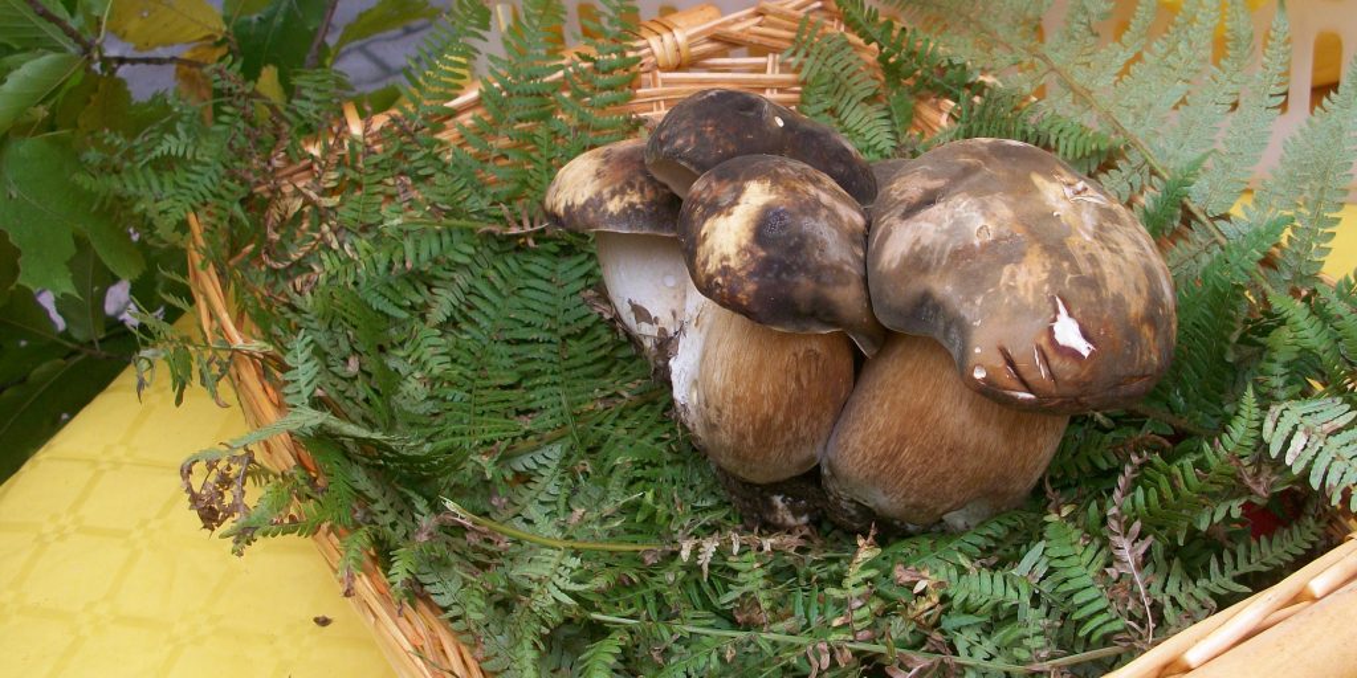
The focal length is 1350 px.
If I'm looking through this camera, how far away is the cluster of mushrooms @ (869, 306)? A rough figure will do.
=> That's 46 cm.
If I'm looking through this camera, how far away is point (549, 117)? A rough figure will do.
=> That's 64 cm.
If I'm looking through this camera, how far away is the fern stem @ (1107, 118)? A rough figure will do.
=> That's 60 cm.
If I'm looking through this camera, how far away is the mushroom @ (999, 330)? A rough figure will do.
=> That's 42 cm.
